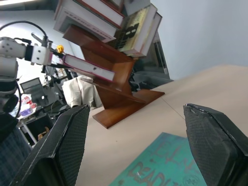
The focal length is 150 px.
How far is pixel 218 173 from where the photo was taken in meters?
0.066

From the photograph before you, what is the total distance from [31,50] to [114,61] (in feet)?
1.062

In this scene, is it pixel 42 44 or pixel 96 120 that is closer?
pixel 42 44

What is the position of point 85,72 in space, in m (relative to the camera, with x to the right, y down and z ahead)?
(-0.114, -0.064, 0.465)

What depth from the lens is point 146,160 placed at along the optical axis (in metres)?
0.308

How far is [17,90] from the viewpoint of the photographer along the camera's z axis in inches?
19.64

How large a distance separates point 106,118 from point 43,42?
359 mm

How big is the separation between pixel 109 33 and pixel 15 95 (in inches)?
13.69

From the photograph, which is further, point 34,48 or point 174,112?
point 174,112

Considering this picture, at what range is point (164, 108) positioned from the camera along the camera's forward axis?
0.552m

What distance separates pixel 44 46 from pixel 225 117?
0.474 metres

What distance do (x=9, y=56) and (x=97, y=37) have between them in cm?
25.2

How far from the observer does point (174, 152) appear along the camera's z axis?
0.984 feet

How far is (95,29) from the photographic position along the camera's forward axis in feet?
1.421

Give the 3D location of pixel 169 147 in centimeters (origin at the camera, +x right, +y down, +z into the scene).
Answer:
(9.8, 11.3, 31.8)

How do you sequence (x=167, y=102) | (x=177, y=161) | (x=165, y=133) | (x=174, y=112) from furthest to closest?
(x=167, y=102), (x=174, y=112), (x=165, y=133), (x=177, y=161)

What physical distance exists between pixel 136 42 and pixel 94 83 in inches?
7.88

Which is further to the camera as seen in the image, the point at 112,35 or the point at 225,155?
the point at 112,35

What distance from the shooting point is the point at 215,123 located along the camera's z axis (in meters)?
0.070

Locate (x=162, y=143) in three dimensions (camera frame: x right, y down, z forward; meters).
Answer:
(0.087, 0.111, 0.336)

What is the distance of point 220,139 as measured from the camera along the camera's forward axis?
0.064 metres

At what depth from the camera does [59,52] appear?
1.446ft

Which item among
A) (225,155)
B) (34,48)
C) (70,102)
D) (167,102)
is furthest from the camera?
(70,102)
